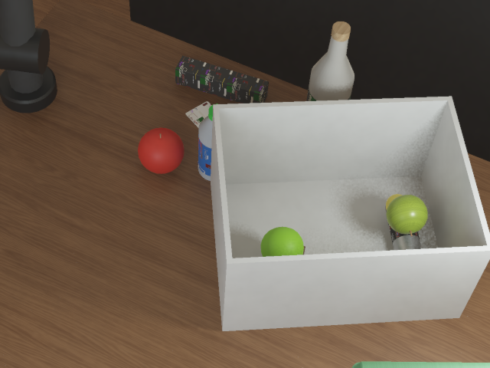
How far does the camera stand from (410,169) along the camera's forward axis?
1.714 meters

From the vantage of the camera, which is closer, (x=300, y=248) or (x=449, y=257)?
(x=449, y=257)

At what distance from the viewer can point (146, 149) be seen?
1.659 metres

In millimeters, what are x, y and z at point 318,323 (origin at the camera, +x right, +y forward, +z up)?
(121, 1541, -229)

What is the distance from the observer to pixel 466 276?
57.14 inches

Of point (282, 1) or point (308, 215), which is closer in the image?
point (308, 215)

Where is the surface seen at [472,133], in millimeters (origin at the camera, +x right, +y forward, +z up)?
(516, 2121, 116)

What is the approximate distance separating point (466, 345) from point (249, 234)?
413mm

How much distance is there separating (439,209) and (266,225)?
30.3cm

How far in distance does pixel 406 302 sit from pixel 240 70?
61.4 centimetres

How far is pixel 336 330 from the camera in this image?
5.073 feet

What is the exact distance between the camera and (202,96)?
5.980 feet

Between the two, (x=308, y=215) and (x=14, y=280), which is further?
(x=308, y=215)

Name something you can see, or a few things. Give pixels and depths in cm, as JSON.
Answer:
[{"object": "box", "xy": [220, 81], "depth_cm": 178.9}]

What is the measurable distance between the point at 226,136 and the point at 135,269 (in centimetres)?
27.4

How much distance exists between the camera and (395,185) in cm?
171.9

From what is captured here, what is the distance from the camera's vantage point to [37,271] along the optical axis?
5.193 feet

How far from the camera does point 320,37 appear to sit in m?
2.111
